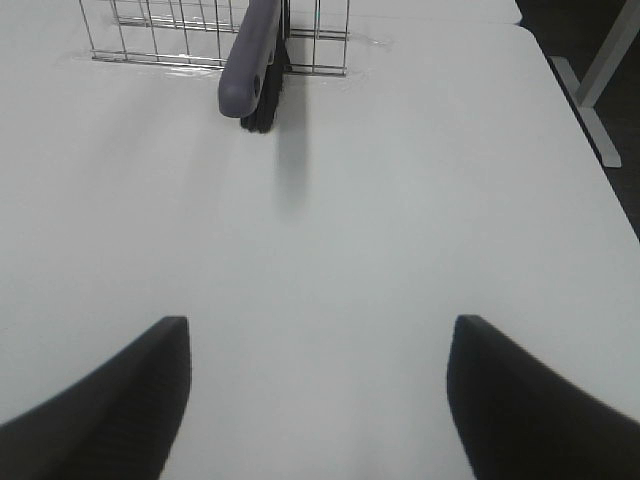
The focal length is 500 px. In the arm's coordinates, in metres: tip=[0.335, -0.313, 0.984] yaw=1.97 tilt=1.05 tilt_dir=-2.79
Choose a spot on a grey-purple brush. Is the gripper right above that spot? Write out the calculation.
Grey-purple brush: at (251, 65)
Where the gripper would land: below the image
Offset right in the image: about -0.037 m
Offset up in the image: about 0.270 m
Image right, in the arm's axes = (cos(yaw), sin(yaw)) = (cos(1.97), sin(1.97)) = (-0.389, 0.921)
Image up, in the arm's axes = (-sin(yaw), cos(yaw)) = (-0.921, -0.389)
Move = offset right * image right + offset up * image up = -0.037 * (-0.389, 0.921) + 0.270 * (-0.921, -0.389) = (-0.234, -0.139) m
Goal = tip + move = (0.335, -0.313) + (-0.234, -0.139) = (0.101, -0.452) m
Distance to move = sqrt((-0.234)^2 + (-0.139)^2) = 0.272 m
Lined up (within 0.02 m)? 0.272 >= 0.02, so no
